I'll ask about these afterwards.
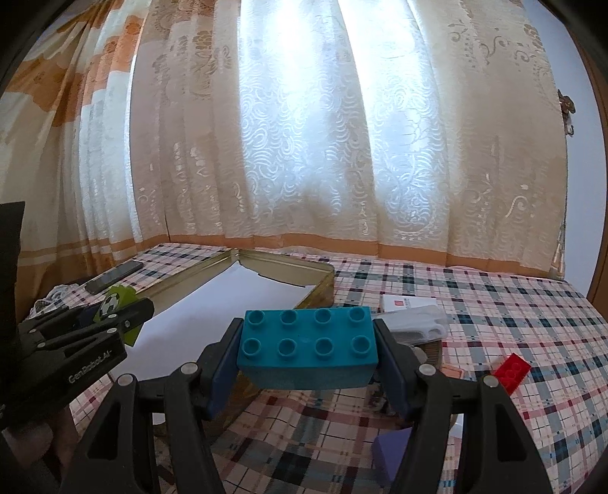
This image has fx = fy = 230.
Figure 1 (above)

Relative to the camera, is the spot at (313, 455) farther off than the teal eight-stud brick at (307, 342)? yes
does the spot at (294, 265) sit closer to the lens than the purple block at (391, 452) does no
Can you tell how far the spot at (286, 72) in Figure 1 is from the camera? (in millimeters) 384 mm
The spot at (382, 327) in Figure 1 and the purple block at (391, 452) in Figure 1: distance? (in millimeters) 98 mm
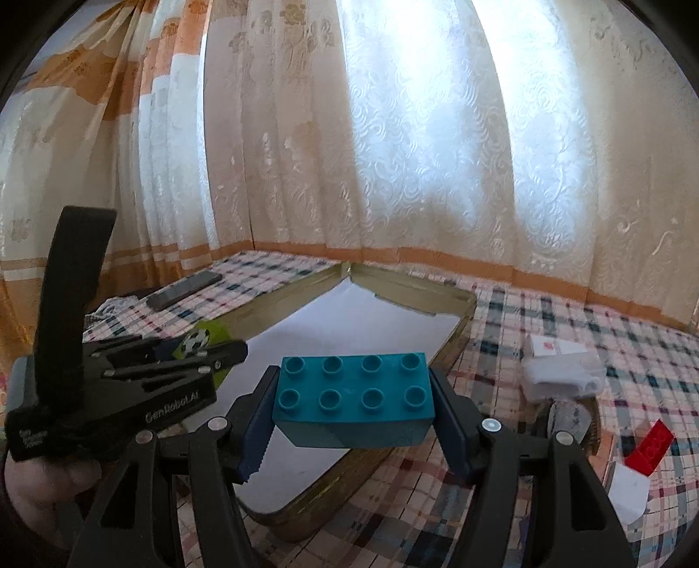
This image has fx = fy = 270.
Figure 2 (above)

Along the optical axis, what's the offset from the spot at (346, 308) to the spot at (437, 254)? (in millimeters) 121 mm
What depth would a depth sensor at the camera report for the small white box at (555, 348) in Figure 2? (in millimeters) 215 mm
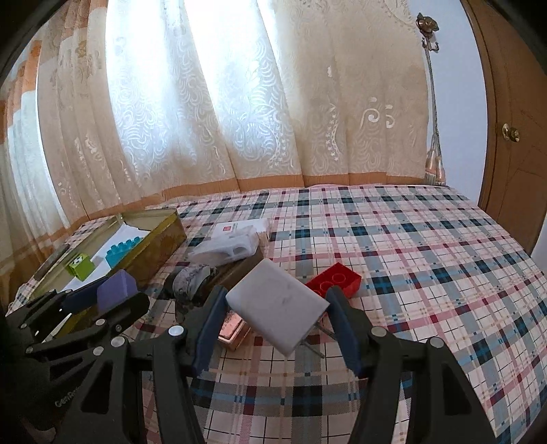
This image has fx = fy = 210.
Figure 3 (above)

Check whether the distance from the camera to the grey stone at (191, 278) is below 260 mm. yes
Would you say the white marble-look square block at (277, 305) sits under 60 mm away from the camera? no
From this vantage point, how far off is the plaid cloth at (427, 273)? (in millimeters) 196 mm
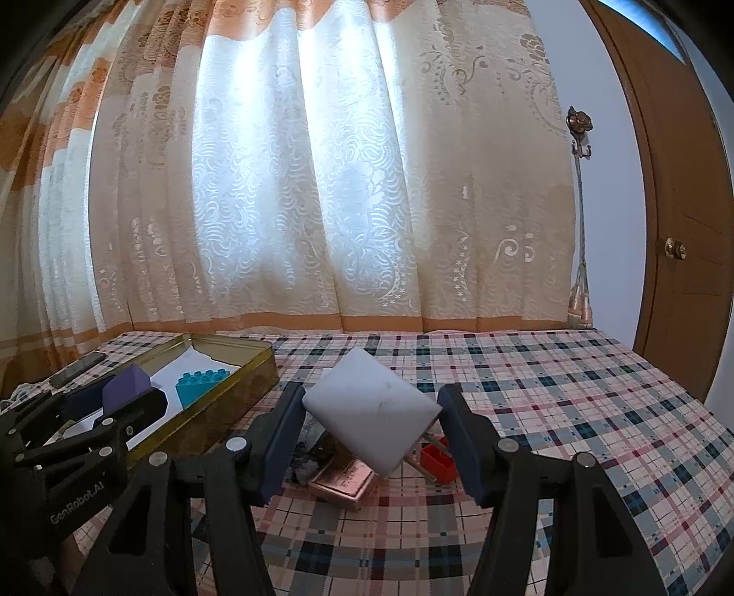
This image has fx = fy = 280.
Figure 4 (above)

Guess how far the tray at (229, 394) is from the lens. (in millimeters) 262 mm
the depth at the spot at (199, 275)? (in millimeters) 507 mm
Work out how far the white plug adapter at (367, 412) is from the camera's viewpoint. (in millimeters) 102 mm
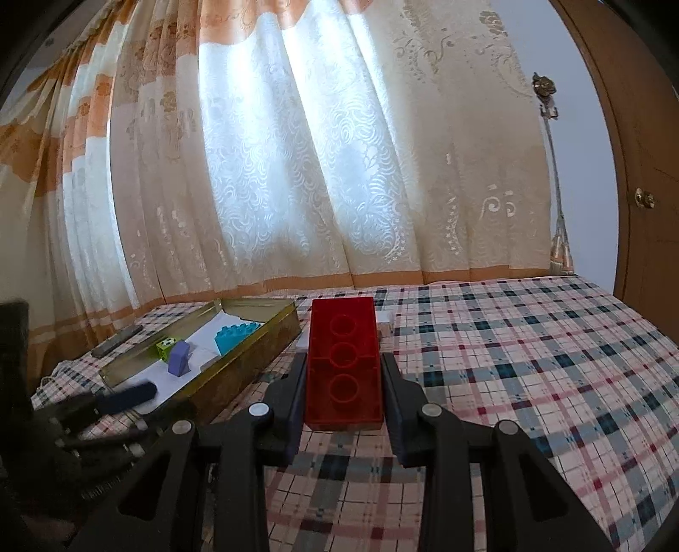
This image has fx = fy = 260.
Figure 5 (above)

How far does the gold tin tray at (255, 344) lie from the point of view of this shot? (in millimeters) 308 mm
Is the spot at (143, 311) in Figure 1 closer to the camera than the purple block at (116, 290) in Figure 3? no
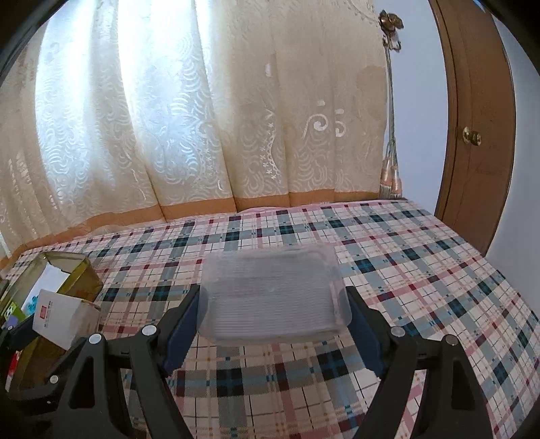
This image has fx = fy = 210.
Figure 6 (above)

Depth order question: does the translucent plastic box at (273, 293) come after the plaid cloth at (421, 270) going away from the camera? no
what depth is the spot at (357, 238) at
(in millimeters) 294 mm
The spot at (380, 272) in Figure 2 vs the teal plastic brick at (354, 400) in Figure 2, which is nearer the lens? the teal plastic brick at (354, 400) in Figure 2
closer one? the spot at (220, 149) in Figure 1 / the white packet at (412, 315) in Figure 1 the white packet at (412, 315) in Figure 1
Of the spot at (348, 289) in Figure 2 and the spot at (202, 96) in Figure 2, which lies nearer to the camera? the spot at (348, 289) in Figure 2
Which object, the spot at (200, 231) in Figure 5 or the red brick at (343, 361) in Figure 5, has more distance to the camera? the spot at (200, 231) in Figure 5
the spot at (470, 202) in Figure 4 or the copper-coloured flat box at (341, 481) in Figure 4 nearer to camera the copper-coloured flat box at (341, 481) in Figure 4
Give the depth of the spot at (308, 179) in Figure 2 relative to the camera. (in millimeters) 503 mm
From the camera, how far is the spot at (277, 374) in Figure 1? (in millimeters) 95 mm
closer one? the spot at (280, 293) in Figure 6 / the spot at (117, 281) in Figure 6 the spot at (280, 293) in Figure 6
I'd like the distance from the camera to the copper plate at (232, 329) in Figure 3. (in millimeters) 159 mm
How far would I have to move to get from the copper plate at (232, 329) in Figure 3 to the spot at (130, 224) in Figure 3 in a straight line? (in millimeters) 369 mm
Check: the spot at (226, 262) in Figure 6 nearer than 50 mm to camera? no
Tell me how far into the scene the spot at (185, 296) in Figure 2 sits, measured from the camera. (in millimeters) 424 mm
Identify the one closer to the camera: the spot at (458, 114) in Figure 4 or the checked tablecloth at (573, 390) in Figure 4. the checked tablecloth at (573, 390) in Figure 4
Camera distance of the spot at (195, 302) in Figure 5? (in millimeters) 665 mm
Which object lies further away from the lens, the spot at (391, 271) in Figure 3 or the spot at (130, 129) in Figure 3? the spot at (130, 129) in Figure 3
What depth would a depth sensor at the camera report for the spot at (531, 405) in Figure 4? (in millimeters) 274 mm
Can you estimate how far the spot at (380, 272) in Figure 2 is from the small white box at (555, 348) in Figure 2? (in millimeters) 241 mm
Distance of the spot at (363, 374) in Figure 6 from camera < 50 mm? no
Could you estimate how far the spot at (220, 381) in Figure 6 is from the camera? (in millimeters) 130 mm
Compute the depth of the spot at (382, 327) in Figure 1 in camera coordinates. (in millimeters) 100 mm
